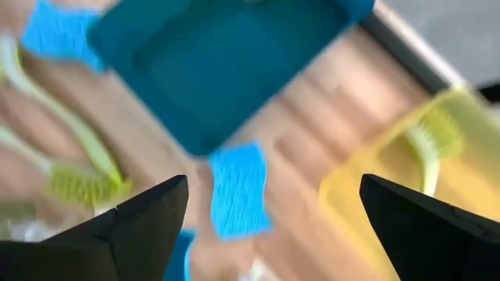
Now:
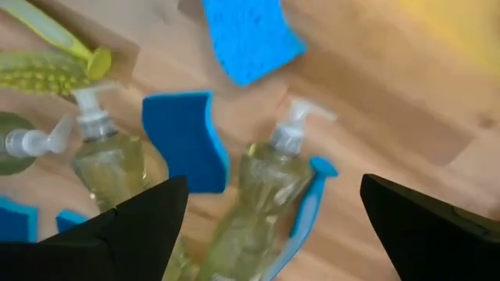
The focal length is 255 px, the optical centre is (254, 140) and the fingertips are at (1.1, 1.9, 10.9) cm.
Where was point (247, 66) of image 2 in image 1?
[230, 227]
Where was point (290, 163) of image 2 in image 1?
out of view
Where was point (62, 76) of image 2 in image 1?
[94, 191]
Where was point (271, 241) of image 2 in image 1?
out of view
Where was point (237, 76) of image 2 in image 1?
[221, 231]
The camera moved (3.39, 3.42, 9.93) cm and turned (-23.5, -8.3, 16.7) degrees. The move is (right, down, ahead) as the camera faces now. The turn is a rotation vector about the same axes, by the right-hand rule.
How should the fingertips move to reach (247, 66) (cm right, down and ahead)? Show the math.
In image 1: (230, 227)
Lens distortion: small
With the camera's turn undone = (230, 227) rotated by (23.5, 8.3, -16.7) degrees = (277, 118)
Disparity in y = 118 - 66 = 52 px
Pixels from centre = 118 - 140 = -22 px
Depth = (focal length × move down - pixels from centre × move ahead) / disparity = (255 × 3.42 - (-22) × 9.93) / 52 = (872.1 - (-218.46)) / 52 = 1090.56 / 52 = 21.0 cm
Right of the camera = (x - centre x) × depth / focal length = (247 - 254) × 21.0 / 255 = -0.6 cm
Down from the camera = (y - centre y) × depth / focal length = (66 - 140) × 21.0 / 255 = -6.1 cm
Offset = (right, down, depth) - fingertips = (-0.6, -6.1, 21.0) - (1.1, 1.9, 10.9) = (-1.7, -8.0, 10.1) cm
Would the fingertips close on that exact spot? no
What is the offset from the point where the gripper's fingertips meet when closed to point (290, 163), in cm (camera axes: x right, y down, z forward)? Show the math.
In image 1: out of view, so can't triangulate
Depth by eye ≈ 21.2 cm
Right of the camera = (x - centre x) × depth / focal length = (290 - 254) × 21.2 / 255 = 3.0 cm
Down from the camera = (y - centre y) × depth / focal length = (163 - 140) × 21.2 / 255 = 1.9 cm
Offset = (right, down, depth) - fingertips = (3.0, 1.9, 21.2) - (1.1, 1.9, 10.9) = (1.9, 0.0, 10.3) cm
Would the fingertips close on that exact spot? no
